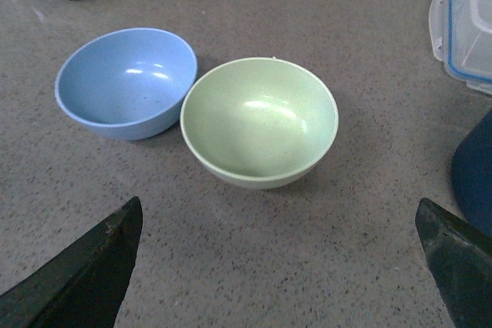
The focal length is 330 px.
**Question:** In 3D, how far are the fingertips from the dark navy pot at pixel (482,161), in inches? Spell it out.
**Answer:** nine inches

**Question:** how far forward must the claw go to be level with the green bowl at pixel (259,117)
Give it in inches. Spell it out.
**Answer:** nine inches

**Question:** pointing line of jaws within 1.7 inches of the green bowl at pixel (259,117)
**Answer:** no

